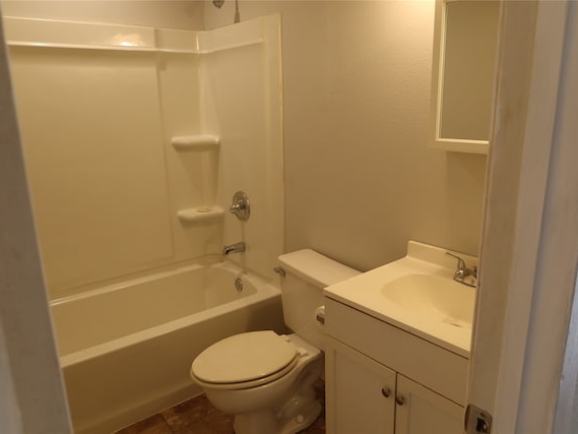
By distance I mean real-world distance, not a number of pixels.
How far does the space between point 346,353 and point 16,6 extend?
6.90ft

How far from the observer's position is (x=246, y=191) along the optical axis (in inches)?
102

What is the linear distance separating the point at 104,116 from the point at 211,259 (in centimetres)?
106

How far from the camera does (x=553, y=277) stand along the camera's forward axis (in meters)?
0.57

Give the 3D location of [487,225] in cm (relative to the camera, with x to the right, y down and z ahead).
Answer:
(27, 1, 63)

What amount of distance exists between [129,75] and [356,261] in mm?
1561

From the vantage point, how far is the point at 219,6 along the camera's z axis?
2489mm

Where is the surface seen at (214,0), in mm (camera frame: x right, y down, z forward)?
(-400, -1166, 2481)

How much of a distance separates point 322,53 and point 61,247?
166cm

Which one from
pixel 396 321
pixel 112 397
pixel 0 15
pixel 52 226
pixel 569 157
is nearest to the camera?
pixel 0 15

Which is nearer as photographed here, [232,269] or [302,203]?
[302,203]

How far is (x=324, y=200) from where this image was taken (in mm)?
2092

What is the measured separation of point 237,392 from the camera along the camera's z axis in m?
1.73

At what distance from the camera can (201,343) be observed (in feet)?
7.23

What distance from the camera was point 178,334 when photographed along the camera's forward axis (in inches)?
83.3

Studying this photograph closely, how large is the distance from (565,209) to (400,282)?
3.45 feet

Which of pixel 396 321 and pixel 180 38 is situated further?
pixel 180 38

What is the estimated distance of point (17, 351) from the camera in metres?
0.34

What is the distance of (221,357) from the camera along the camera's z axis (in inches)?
72.9

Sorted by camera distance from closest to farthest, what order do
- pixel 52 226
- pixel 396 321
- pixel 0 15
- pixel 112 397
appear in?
pixel 0 15 → pixel 396 321 → pixel 112 397 → pixel 52 226

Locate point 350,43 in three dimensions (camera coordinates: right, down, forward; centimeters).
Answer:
(24, -68, 180)

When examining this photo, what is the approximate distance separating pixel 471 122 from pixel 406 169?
1.09ft

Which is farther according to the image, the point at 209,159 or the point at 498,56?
the point at 209,159
